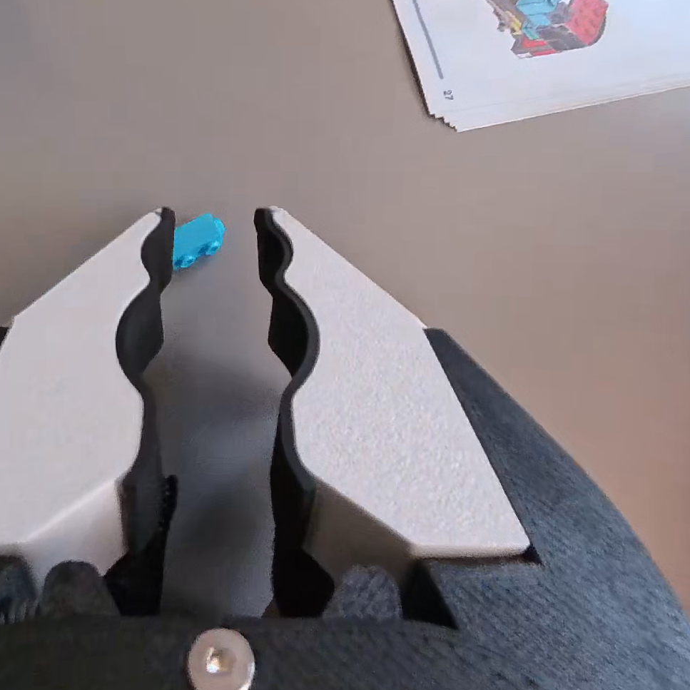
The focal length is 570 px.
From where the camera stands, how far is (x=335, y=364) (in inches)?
3.60

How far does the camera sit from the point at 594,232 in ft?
0.598

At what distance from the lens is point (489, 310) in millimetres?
172

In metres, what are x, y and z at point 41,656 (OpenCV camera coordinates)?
(-0.027, 0.027, 0.050)

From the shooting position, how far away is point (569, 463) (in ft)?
0.281

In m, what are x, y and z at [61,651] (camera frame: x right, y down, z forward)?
(-0.026, 0.027, 0.051)

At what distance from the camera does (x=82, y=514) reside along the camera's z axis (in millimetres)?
65

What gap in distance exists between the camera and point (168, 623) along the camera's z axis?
0.055 m

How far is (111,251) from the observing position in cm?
10.6

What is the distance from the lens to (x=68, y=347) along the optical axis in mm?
84

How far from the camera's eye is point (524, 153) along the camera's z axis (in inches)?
7.23
